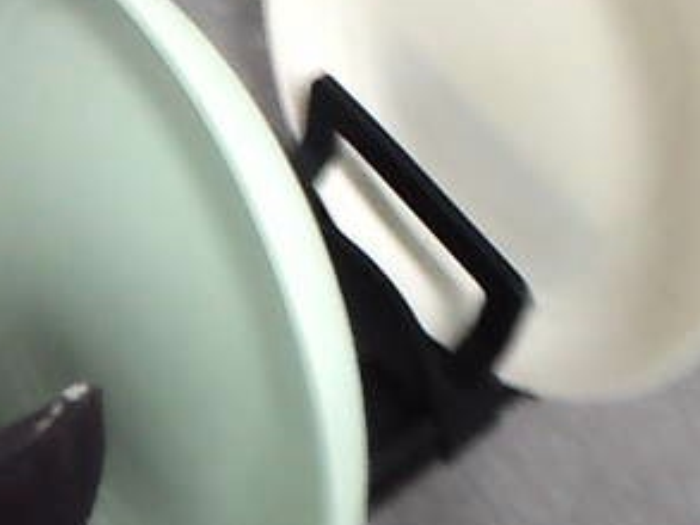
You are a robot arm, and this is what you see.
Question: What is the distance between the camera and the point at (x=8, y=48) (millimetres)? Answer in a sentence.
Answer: The point at (x=8, y=48) lies at roughly 277 millimetres from the camera.

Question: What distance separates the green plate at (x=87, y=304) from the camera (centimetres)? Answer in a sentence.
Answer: The green plate at (x=87, y=304) lies at roughly 28 centimetres from the camera.

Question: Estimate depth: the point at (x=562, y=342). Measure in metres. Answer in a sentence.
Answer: From where the picture was taken, the point at (x=562, y=342) is about 0.34 metres away.

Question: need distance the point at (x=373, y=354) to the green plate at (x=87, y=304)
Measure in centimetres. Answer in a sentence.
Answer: In the real scene, the point at (x=373, y=354) and the green plate at (x=87, y=304) are separated by 12 centimetres, point to point.

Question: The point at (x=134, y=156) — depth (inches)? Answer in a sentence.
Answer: The camera is separated from the point at (x=134, y=156) by 10 inches.

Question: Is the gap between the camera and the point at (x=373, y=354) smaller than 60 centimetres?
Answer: yes

